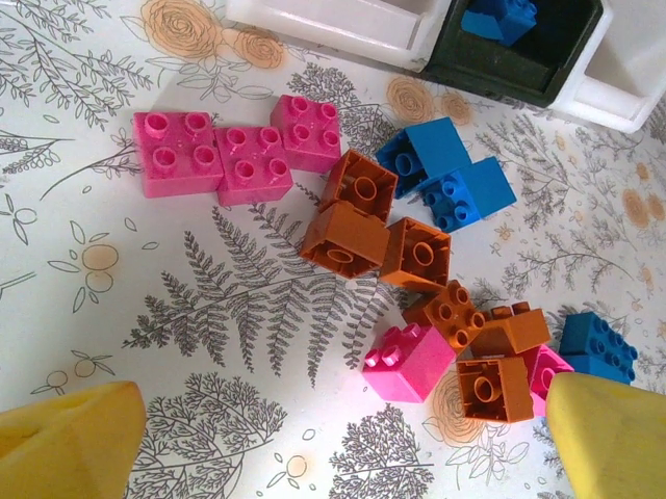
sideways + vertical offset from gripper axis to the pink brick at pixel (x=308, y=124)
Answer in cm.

left by 1.7; up by 4.0

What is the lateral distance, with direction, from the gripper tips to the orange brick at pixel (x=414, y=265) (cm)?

right by 3.9

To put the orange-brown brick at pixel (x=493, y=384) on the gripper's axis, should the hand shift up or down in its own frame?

down

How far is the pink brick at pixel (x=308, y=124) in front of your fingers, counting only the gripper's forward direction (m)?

0.143

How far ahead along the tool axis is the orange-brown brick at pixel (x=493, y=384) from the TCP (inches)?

3.5

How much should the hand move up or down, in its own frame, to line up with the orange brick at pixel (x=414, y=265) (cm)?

down by 2.8

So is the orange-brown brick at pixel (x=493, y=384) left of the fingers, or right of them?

right

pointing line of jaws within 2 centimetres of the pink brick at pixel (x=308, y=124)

No

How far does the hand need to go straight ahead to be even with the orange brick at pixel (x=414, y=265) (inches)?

4.7

